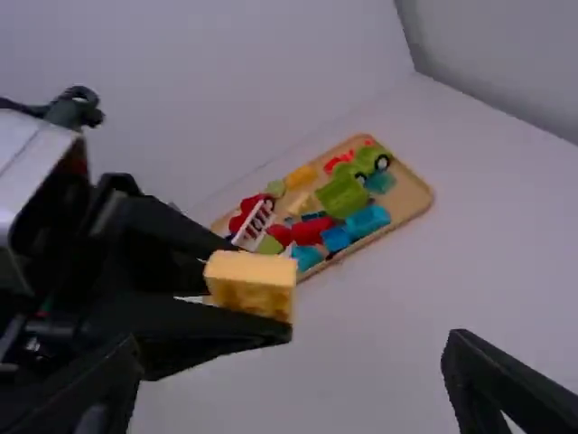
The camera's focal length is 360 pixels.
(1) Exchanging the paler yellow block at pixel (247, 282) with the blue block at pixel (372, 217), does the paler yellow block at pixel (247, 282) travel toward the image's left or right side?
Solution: right
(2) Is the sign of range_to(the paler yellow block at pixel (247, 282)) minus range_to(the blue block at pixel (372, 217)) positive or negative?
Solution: negative
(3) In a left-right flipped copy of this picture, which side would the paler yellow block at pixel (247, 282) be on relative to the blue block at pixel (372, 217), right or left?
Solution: right
